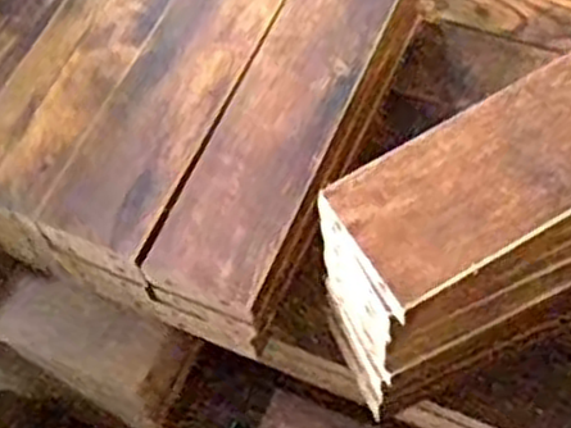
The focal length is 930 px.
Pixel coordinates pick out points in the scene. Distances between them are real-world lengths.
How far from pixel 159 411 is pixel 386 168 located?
237 millimetres

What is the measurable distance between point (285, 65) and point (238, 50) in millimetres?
29

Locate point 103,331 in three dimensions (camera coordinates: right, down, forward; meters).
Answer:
(-0.103, 0.066, 0.528)

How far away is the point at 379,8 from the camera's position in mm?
539

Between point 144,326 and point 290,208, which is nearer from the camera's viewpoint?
point 290,208

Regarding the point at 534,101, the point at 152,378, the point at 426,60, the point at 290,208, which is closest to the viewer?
the point at 534,101

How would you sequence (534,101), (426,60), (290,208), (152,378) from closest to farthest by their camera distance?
(534,101) → (290,208) → (152,378) → (426,60)

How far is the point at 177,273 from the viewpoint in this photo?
46.6 centimetres

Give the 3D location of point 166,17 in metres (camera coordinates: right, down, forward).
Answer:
(-0.070, -0.116, 0.544)

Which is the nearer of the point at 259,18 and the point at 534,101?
the point at 534,101

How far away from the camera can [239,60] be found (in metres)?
0.523

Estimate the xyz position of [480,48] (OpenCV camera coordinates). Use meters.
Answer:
(0.126, -0.107, 0.599)

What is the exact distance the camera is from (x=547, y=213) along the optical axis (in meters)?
0.359

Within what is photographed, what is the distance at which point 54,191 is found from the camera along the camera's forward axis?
48.6cm

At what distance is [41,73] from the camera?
0.530 meters

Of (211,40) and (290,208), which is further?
(211,40)

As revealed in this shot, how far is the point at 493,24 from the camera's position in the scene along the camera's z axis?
61.0 centimetres

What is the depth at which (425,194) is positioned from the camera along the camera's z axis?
14.44 inches

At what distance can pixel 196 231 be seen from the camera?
1.561 feet

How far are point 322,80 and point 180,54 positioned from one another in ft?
0.278

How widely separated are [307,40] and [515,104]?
0.176m

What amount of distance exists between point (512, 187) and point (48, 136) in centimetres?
26.3
